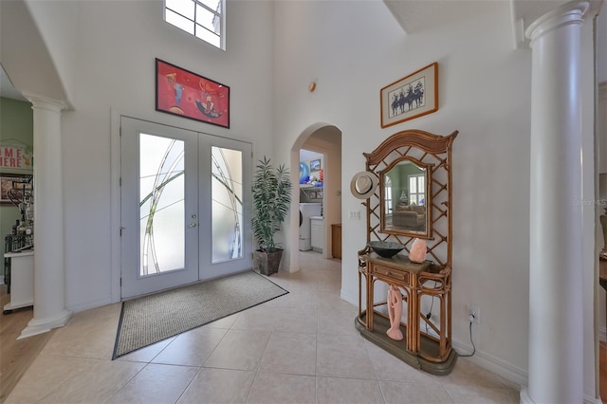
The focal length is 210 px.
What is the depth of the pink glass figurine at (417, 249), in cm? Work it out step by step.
Edges: (418, 238), (418, 263)
Real span ≈ 20.3 cm
Span in the image = 263 - 238 = 25 px
Distance = focal length · real span / span in the image = 210 · 20.3 / 25 = 170.5 cm
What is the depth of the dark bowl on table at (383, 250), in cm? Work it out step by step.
Edges: (367, 244), (404, 248)
Real span ≈ 33.4 cm
Span in the image = √((404 - 367)² + (248 - 244)²) = 37 px
Distance = focal length · real span / span in the image = 210 · 33.4 / 37 = 189.6 cm
